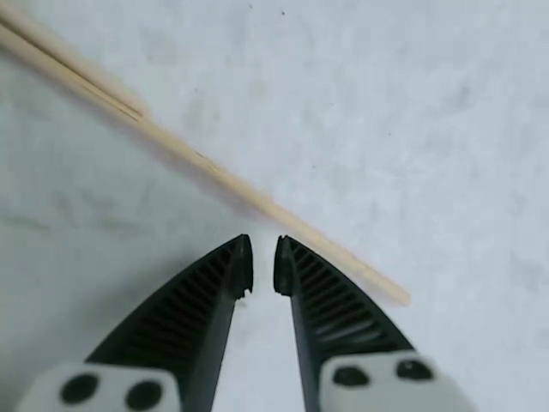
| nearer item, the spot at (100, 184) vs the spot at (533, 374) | The spot at (100, 184). |
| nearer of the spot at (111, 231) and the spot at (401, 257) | The spot at (111, 231). |
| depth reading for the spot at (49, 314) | 140 mm. |
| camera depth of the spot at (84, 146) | 146 mm. |
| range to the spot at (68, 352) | 140 mm. |
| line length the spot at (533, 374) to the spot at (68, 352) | 225 mm. |
